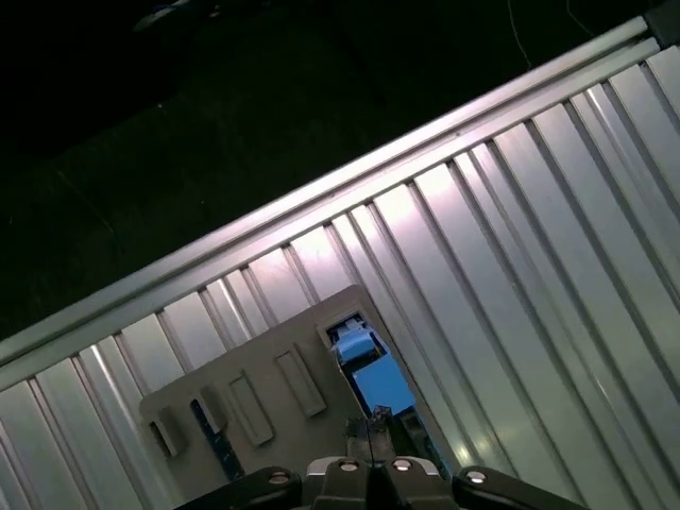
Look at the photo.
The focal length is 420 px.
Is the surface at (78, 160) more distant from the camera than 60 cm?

Yep

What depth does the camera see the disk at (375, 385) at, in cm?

About 19.6 cm

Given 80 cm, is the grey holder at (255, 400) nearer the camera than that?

Yep

